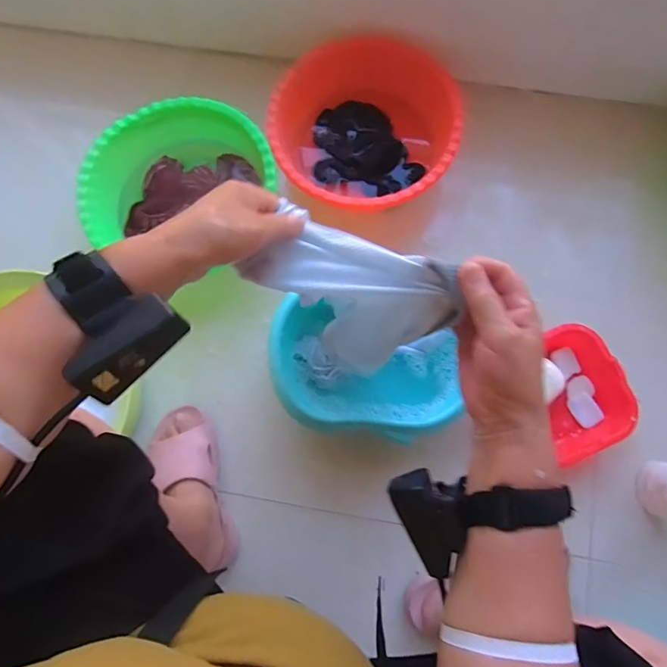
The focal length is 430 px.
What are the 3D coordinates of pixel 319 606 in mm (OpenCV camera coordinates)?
(-18, 371, 582)

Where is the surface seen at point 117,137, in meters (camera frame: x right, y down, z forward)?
(-0.349, -0.318, 0.721)

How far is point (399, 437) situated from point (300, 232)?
1.082 ft

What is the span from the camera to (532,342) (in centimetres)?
28.7

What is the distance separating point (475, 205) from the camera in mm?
1288

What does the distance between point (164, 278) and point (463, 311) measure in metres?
0.209

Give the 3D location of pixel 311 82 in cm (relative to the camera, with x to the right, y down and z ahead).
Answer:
(-3.7, -44.5, 77.2)

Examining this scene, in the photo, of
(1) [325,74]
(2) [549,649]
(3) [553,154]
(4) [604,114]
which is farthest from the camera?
(3) [553,154]

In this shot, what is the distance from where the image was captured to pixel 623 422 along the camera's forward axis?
624mm

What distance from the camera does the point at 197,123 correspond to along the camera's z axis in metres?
0.749

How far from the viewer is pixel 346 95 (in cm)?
80.9

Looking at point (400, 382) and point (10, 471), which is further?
point (400, 382)

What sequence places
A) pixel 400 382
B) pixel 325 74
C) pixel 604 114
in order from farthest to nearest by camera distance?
1. pixel 604 114
2. pixel 325 74
3. pixel 400 382

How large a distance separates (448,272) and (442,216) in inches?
43.53

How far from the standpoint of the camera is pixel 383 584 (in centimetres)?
56.1

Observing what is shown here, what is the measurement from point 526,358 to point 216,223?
0.759 feet

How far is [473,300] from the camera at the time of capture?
29.7 cm

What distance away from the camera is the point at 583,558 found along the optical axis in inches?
24.81

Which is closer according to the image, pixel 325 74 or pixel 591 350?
pixel 591 350

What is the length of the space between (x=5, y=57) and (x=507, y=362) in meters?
1.279

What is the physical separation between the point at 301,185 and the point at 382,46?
33.9cm

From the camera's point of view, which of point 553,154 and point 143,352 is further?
point 553,154

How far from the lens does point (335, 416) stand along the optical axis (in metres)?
0.627
